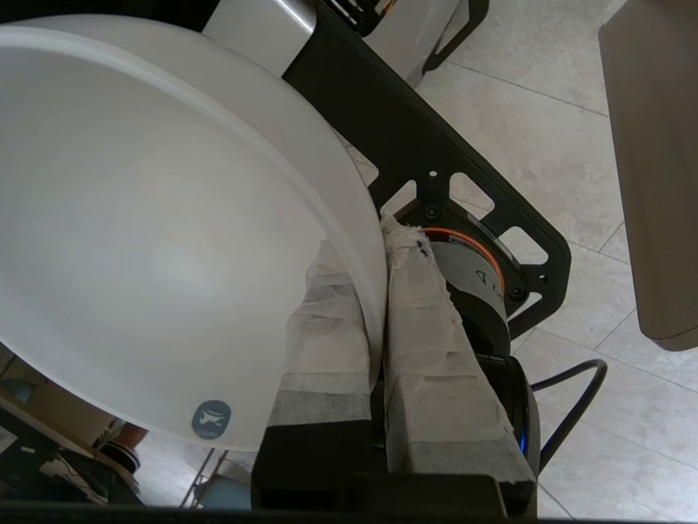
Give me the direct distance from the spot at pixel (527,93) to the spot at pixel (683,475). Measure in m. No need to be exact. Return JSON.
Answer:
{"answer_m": 1.42}
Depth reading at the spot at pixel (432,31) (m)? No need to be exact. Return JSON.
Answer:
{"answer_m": 0.85}
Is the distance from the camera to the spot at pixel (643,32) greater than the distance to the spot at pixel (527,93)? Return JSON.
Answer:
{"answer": false}
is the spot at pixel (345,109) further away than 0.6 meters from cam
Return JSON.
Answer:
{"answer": false}
